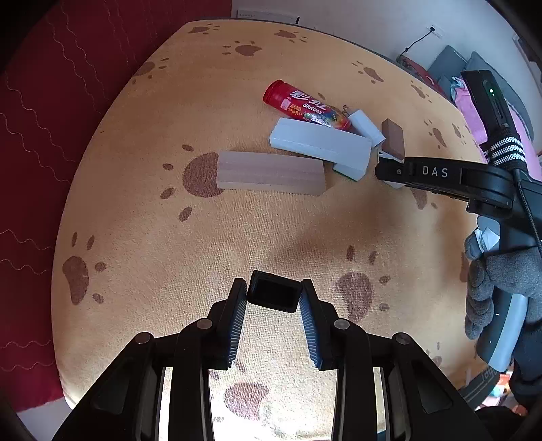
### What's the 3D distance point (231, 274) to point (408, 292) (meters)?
about 0.177 m

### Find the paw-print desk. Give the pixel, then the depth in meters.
(169, 237), 0.152 m

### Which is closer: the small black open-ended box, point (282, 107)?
the small black open-ended box

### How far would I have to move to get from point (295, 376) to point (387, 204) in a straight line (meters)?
about 0.186 m

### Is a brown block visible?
yes

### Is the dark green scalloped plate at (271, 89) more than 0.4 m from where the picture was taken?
can't see any dark green scalloped plate

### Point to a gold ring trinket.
gold ring trinket not found

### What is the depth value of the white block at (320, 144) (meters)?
about 0.165 m

